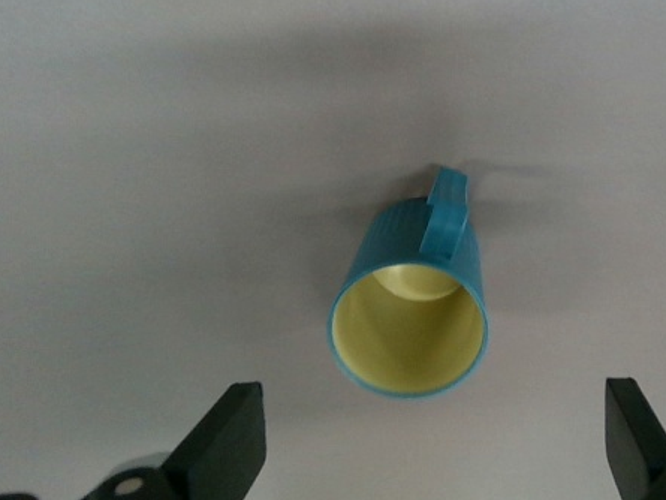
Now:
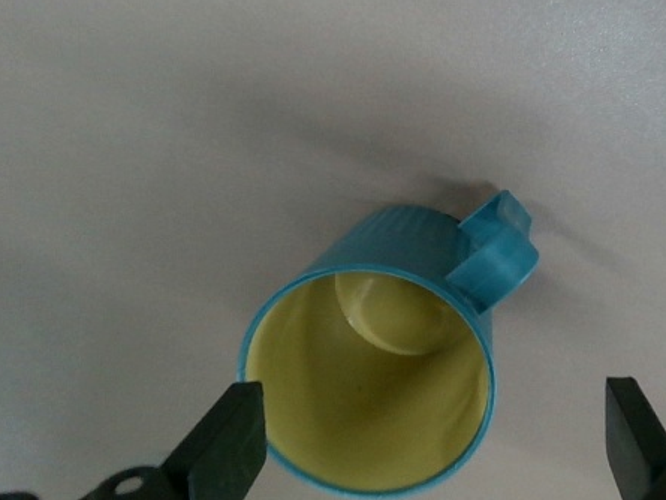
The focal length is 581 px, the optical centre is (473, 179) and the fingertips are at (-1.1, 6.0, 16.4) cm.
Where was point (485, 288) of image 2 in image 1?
[444, 244]
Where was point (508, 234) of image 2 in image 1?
[441, 206]
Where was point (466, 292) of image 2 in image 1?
[435, 253]
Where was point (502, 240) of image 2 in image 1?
[439, 211]
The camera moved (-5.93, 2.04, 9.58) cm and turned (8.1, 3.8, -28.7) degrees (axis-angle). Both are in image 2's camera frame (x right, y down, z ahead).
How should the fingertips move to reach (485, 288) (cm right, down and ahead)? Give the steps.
In image 1: (444, 244)
Lens distortion: small
Corrected for the turn = (444, 244) rotated by (-8.1, -3.8, 28.7) degrees = (356, 294)
Disparity in x = 356 - 485 = -129 px
Pixels from centre = 356 - 473 = -117 px
Depth = (focal length * move right - pixels from centre * move ahead) / disparity = (581 * (-5.93) - (-117) * 9.58) / (-129) = (-3445.33 - (-1120.86)) / (-129) = -2324.47 / (-129) = 18.0 cm
Right of the camera = (x - centre x) * depth / focal length = (485 - 473) * 18.0 / 581 = 0.4 cm
Down from the camera = (y - centre y) * depth / focal length = (288 - 179) * 18.0 / 581 = 3.4 cm
From the fingertips = (right, down, depth) - fingertips = (0.4, 3.4, 18.0) - (-1.1, 6.0, 16.4) = (1.5, -2.6, 1.6) cm
Between the fingers? no
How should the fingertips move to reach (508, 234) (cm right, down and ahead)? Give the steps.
In image 1: (441, 206)
Lens distortion: small
Corrected for the turn = (441, 206) rotated by (-8.1, -3.8, 28.7) degrees = (373, 258)
Disparity in x = 373 - 508 = -135 px
Pixels from centre = 373 - 473 = -100 px
Depth = (focal length * move right - pixels from centre * move ahead) / disparity = (581 * (-5.93) - (-100) * 9.58) / (-135) = (-3445.33 - (-958)) / (-135) = -2487.33 / (-135) = 18.4 cm
Right of the camera = (x - centre x) * depth / focal length = (508 - 473) * 18.4 / 581 = 1.1 cm
Down from the camera = (y - centre y) * depth / focal length = (234 - 179) * 18.4 / 581 = 1.7 cm
From the fingertips = (right, down, depth) - fingertips = (1.1, 1.7, 18.4) - (-1.1, 6.0, 16.4) = (2.2, -4.3, 2.0) cm
Between the fingers? no
